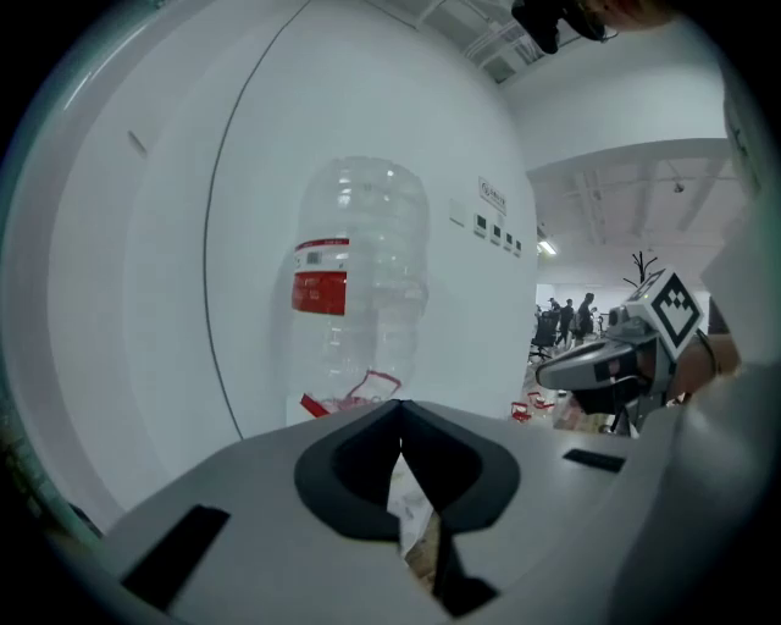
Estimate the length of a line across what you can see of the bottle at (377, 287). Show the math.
True span: about 21.4 cm
Edge pixels: (293, 285), (426, 289)
Apparent span = sqrt((426 - 293)^2 + (289 - 285)^2) = 133 px
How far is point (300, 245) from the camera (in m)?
0.253
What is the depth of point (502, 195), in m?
0.835
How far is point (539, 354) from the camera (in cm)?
376.6
